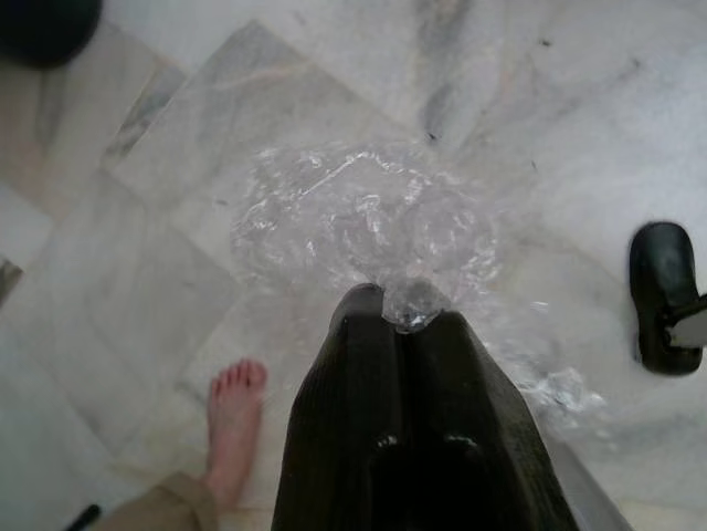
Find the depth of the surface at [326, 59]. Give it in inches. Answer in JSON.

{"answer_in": 26.1}

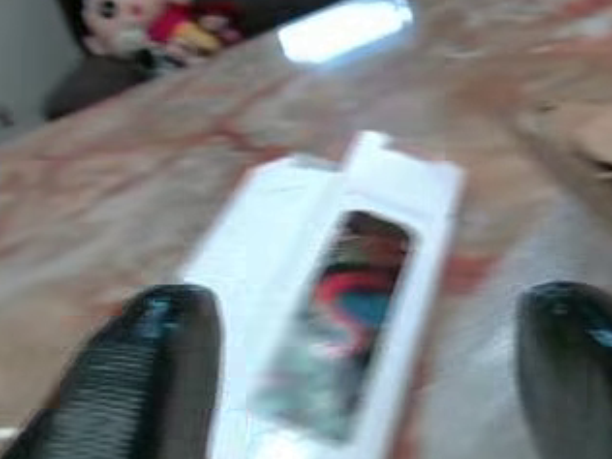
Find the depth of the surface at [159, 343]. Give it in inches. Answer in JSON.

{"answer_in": 3.0}

